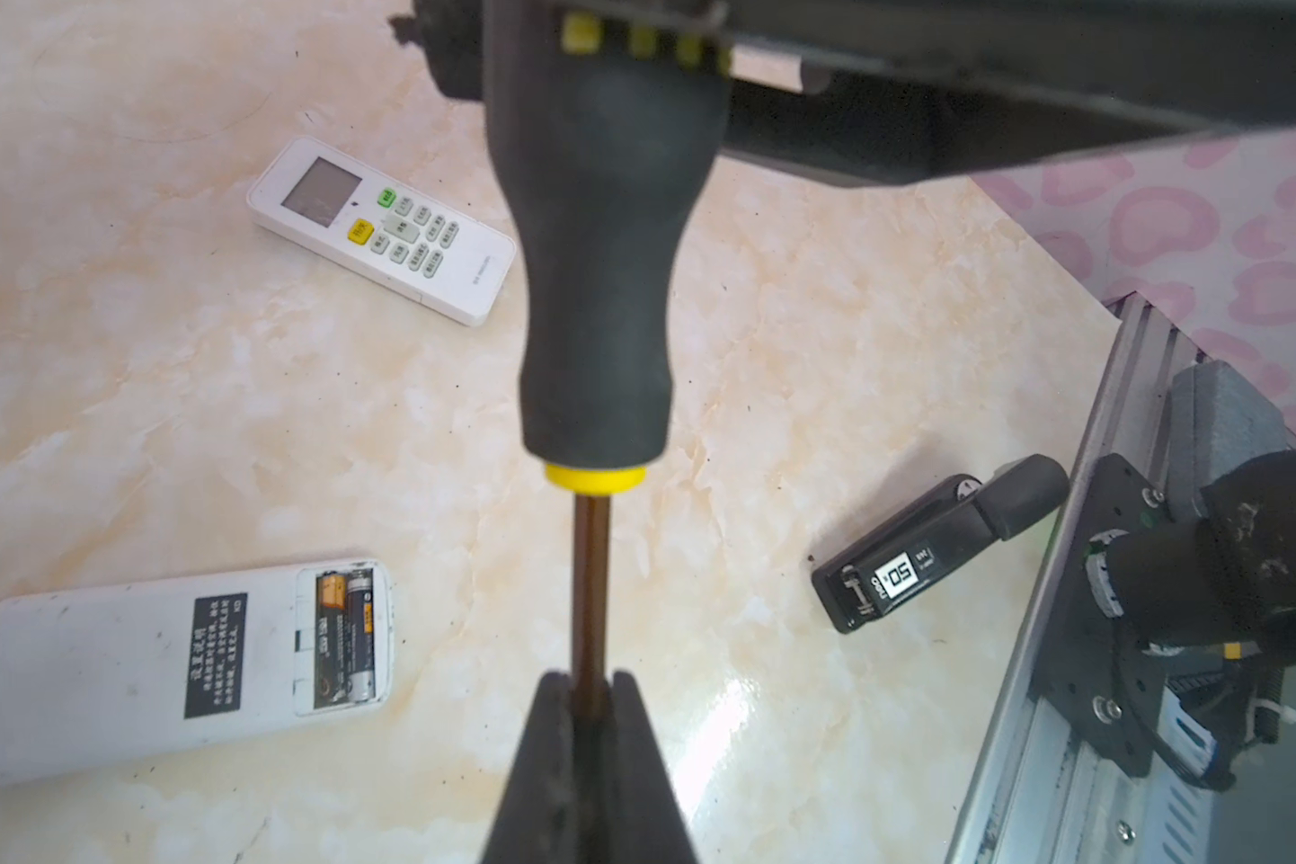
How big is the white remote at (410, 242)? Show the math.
Physical size ≈ 13.0 cm
Opposite edges: (265, 171), (500, 286)
Apparent size = sqrt((500 - 265)^2 + (286 - 171)^2) = 262 px
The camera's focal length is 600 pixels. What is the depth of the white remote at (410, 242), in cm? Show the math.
Distance = focal length * physical size / apparent size = 600 * 13.0 / 262 = 29.8 cm
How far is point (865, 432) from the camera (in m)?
0.385
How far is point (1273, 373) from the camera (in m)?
0.532
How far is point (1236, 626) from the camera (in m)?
0.305
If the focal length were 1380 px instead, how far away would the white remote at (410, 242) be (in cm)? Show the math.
Distance = focal length * physical size / apparent size = 1380 * 13.0 / 262 = 68.5 cm
